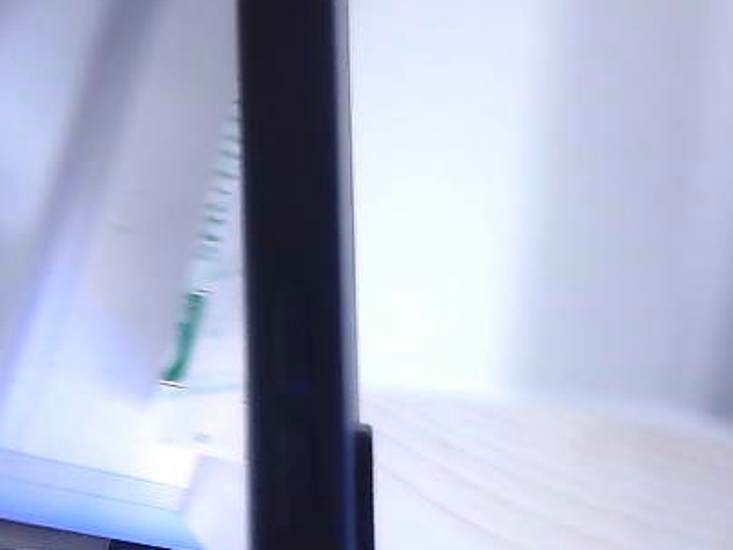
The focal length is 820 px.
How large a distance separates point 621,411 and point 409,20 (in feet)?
0.621

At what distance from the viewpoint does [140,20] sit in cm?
64.6

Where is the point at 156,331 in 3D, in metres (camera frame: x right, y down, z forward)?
(-0.160, 0.043, 0.638)

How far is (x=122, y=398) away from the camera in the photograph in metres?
0.632

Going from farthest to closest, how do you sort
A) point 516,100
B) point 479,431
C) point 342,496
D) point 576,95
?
point 479,431 > point 516,100 > point 576,95 > point 342,496

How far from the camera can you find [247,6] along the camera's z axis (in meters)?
0.092

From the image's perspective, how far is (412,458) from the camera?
36.6cm

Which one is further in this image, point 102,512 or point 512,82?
point 102,512

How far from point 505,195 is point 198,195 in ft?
1.438

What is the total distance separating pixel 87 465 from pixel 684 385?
20.11 inches

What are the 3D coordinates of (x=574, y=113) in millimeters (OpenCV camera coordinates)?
(57, -44, 228)

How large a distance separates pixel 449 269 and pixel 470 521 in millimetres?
108

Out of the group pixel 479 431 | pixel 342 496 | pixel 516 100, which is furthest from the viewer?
pixel 479 431

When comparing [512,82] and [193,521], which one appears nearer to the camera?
[512,82]

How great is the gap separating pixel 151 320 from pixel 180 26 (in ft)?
0.741

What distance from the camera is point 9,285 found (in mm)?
621

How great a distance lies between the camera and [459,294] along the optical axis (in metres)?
0.255

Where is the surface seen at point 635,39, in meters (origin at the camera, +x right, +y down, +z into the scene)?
(0.070, -0.061, 0.216)

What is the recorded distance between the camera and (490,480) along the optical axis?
308mm

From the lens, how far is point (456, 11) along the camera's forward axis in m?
0.315

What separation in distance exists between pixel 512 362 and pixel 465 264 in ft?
0.139

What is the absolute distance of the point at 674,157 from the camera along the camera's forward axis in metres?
0.211

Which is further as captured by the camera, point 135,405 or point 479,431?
point 135,405
